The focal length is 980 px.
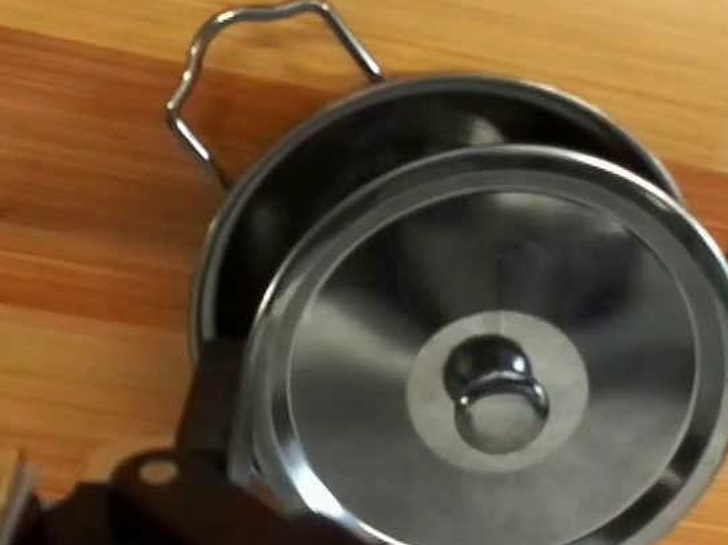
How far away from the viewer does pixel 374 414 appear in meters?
0.181

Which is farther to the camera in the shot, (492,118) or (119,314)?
(119,314)

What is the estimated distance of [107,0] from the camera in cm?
18.7

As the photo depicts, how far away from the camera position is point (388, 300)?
17.3 centimetres

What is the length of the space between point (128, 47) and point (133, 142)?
19mm

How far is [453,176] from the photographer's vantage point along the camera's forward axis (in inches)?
6.46

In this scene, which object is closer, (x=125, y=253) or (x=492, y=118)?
(x=492, y=118)

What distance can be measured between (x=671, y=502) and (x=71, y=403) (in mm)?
129

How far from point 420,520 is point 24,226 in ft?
0.329

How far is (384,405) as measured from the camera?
18.0 centimetres

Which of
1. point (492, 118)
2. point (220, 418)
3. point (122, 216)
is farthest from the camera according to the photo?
point (122, 216)

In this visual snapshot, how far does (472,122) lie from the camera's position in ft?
0.589

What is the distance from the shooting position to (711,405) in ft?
0.609

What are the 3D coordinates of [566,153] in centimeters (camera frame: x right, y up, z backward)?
(3.4, 2.0, -16.4)

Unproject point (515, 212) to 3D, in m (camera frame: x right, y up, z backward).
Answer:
(0.026, 0.010, -0.170)

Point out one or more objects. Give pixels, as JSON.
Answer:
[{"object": "wire handle", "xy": [268, 11]}]

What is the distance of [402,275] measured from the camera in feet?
0.564

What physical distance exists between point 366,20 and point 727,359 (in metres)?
0.094
